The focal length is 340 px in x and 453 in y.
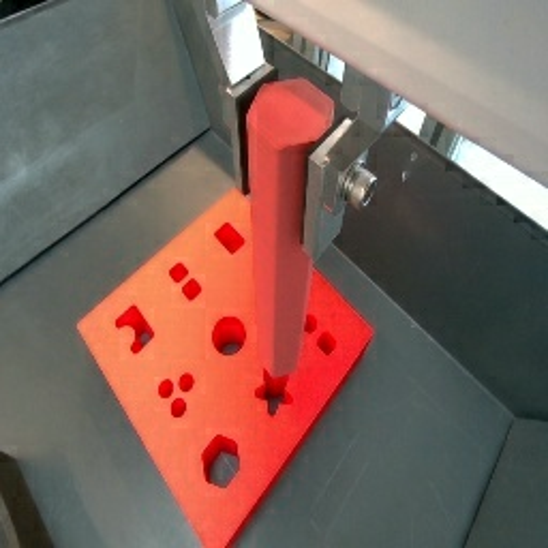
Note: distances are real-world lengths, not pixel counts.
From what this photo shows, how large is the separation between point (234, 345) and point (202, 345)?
2.04 inches

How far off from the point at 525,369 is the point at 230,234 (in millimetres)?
345

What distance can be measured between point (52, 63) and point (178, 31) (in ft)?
0.625

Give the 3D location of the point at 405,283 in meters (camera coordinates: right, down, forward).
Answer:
(0.169, 0.009, 0.408)

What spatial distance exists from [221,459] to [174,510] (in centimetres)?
5.7

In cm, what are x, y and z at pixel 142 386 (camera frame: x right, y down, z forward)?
(-12.3, 8.3, 32.7)

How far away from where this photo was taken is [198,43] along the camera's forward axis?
1.679 feet

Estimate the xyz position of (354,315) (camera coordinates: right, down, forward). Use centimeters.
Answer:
(9.6, 3.5, 37.0)

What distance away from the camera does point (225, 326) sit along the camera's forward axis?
37.3 centimetres

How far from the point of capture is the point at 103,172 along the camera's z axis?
1.582 feet

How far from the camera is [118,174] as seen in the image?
0.495 metres

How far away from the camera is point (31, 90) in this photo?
0.424 meters

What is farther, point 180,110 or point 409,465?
point 180,110

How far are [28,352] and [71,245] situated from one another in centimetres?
12.1

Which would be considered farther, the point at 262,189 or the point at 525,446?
the point at 525,446

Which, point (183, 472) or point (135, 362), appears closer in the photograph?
point (183, 472)

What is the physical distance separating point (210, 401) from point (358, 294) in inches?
8.75

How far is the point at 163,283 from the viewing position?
1.245 feet

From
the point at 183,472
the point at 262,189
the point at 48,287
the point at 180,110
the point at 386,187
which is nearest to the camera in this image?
the point at 262,189

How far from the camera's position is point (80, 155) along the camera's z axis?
0.464 meters

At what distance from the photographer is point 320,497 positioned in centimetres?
33.5

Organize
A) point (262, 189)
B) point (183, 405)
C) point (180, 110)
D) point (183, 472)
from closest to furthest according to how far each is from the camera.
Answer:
1. point (262, 189)
2. point (183, 472)
3. point (183, 405)
4. point (180, 110)

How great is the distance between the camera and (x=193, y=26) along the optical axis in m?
0.506
